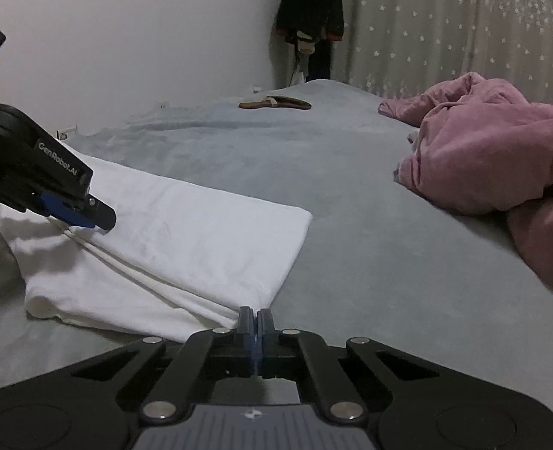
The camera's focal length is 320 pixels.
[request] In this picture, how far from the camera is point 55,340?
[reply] 14.2 centimetres
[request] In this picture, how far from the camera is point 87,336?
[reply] 15.3 centimetres
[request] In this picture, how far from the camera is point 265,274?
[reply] 22.1 centimetres
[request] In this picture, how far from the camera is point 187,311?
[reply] 18.2 centimetres
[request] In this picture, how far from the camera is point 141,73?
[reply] 120.4 centimetres
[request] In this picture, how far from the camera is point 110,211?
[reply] 23.2 centimetres
